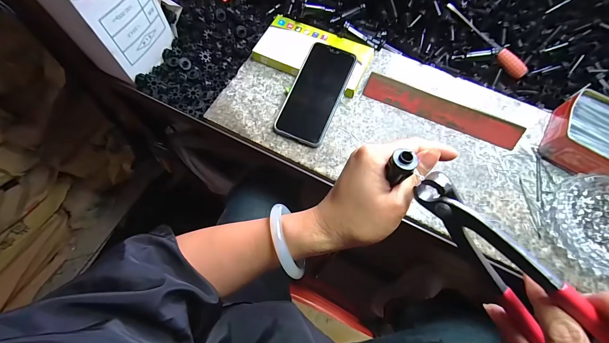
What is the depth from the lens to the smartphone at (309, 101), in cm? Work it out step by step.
Edges: (335, 47), (294, 140)
Physical size across the line of sight: about 15.0 cm
Size in the image = sqrt((335 - 294)^2 + (140 - 47)^2) = 102 px
Focal length: about 280 px
Depth = focal length * physical size / size in the image = 280 * 15.0 / 102 = 41.2 cm
